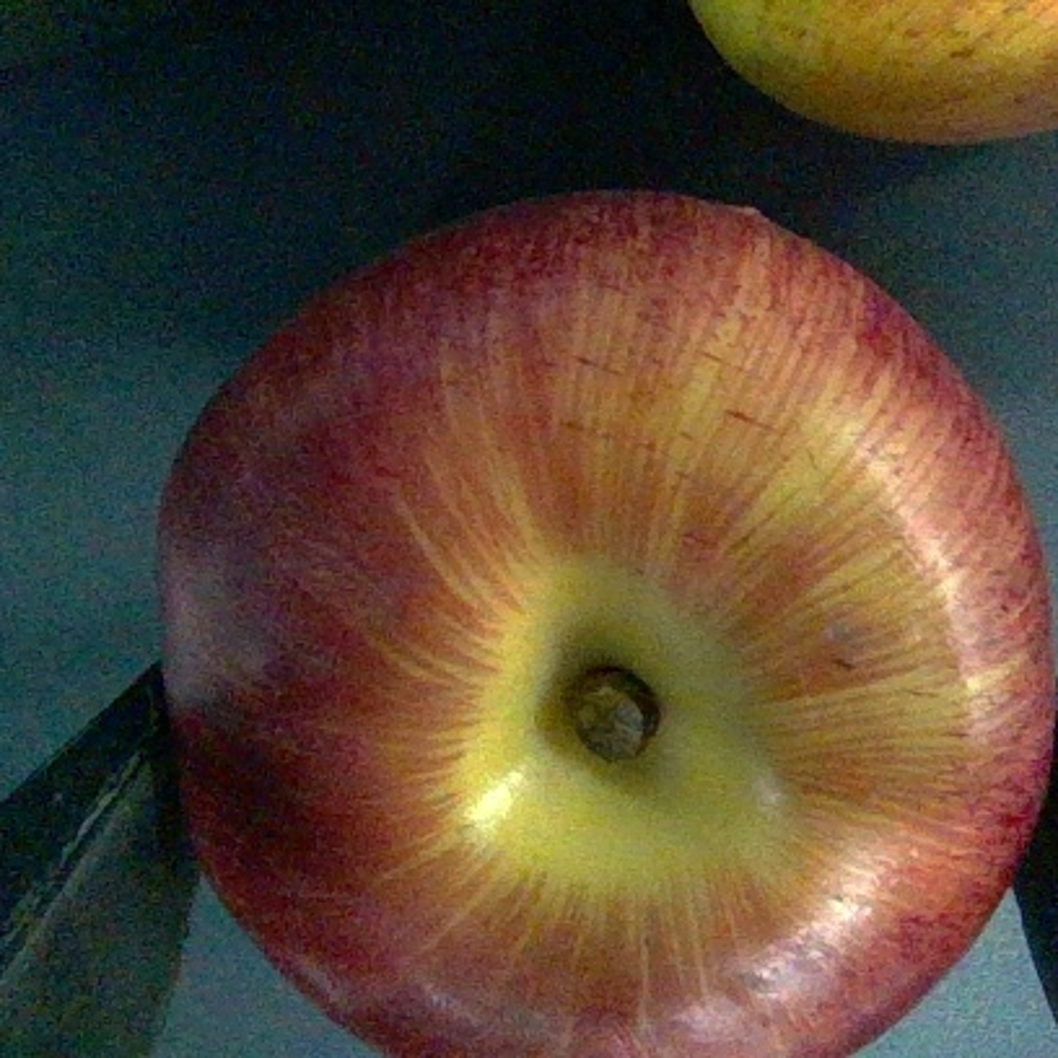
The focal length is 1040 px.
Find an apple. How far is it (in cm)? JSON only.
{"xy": [608, 654], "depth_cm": 7.4}
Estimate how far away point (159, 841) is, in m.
0.08
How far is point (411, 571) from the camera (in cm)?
7.1
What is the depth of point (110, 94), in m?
0.13
